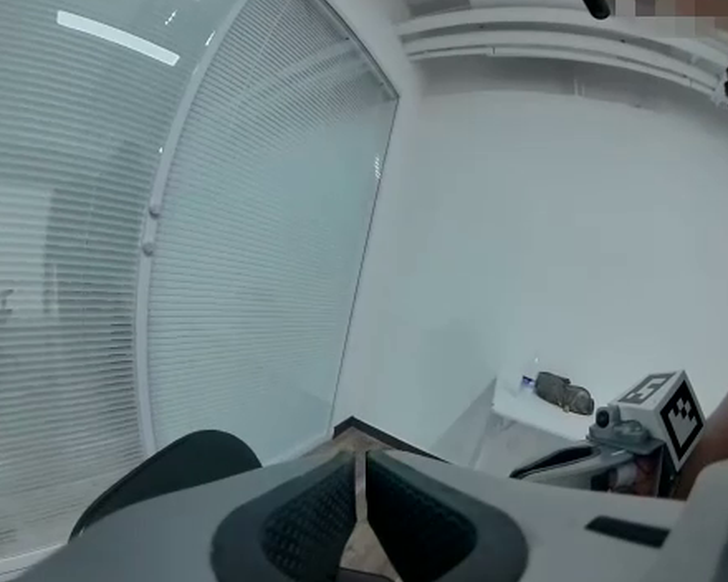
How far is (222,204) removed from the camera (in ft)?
2.595

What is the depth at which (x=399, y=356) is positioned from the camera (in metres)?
1.636

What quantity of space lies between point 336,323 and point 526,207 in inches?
53.46

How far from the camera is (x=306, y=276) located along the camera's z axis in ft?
3.907

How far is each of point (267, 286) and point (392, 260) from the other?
95.7 centimetres

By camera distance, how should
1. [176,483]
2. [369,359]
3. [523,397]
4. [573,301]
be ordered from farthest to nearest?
[369,359] > [573,301] > [523,397] > [176,483]

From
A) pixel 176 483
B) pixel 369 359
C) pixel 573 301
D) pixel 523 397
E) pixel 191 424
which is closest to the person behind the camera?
pixel 176 483

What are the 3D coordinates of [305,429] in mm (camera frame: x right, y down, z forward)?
(-360, 827, 1336)

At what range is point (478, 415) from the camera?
4.377 feet

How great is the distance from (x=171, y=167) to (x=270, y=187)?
1.253 ft

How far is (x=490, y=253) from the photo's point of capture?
1.440 m

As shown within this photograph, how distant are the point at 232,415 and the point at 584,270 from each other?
6.460ft

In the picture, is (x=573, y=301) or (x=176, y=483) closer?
(x=176, y=483)

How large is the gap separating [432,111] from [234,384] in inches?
87.74

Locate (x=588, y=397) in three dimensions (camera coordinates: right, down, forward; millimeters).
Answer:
(1118, 484, 910)

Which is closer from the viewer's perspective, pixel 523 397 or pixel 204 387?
pixel 204 387

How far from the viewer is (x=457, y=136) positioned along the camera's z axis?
5.335 feet

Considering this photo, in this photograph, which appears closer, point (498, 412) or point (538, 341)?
point (498, 412)

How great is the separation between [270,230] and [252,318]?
36.3 centimetres

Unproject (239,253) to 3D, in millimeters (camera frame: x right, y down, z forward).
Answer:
(-459, -147, 876)

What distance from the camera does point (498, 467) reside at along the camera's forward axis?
1211 mm

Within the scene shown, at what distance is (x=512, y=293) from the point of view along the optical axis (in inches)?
53.26

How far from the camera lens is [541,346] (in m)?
1.230
